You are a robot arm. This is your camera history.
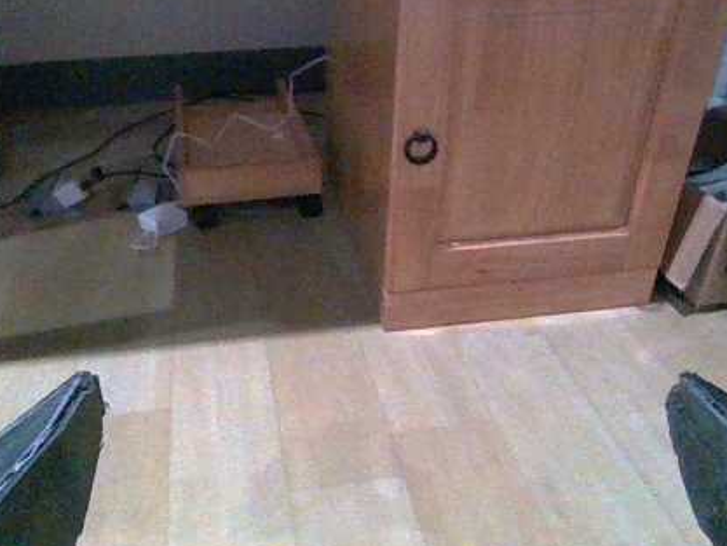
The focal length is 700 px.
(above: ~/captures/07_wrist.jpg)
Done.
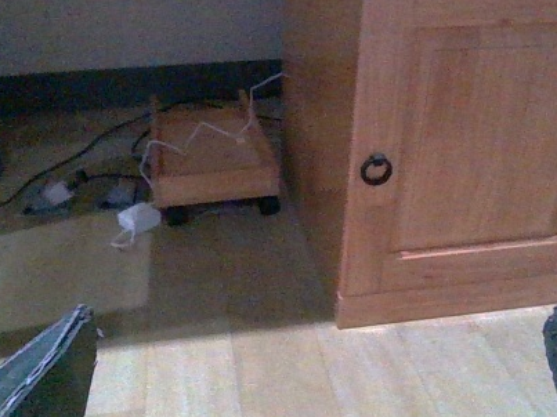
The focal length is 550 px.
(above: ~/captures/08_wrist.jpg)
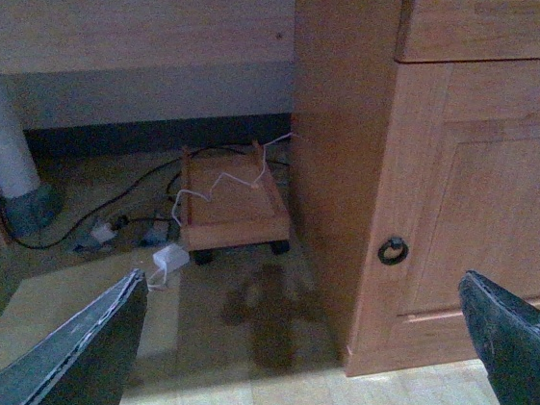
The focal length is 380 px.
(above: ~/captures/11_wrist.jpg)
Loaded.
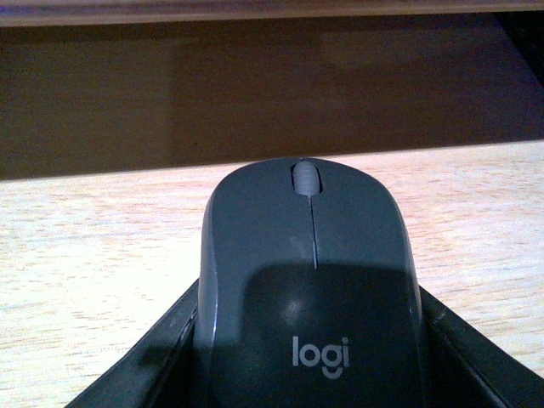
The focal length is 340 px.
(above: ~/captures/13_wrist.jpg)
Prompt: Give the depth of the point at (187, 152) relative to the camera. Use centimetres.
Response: 13.0

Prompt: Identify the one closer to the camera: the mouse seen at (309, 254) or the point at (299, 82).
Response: mouse seen at (309, 254)

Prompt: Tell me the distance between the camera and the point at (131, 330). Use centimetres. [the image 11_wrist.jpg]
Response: 9.0

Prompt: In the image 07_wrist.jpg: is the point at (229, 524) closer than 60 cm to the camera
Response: No

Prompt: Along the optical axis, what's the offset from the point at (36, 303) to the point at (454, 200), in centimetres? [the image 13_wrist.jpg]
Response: 2.6

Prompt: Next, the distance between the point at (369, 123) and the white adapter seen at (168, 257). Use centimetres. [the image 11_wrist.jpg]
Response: 64.8

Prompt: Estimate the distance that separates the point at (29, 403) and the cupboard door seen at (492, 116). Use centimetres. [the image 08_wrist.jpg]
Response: 73.6

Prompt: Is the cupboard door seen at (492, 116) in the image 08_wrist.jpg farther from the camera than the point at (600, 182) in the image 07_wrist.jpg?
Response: No

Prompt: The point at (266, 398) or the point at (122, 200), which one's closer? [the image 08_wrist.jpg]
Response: point at (266, 398)

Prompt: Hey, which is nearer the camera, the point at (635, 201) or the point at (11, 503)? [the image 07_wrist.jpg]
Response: point at (11, 503)

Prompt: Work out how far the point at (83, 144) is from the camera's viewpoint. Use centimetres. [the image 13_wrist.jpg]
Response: 12.9

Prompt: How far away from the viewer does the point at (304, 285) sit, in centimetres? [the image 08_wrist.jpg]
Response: 97.4

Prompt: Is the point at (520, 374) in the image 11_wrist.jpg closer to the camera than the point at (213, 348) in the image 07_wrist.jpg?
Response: Yes

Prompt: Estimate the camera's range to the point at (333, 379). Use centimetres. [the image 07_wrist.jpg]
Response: 91.5

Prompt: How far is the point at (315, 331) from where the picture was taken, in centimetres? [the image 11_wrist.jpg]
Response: 76.7

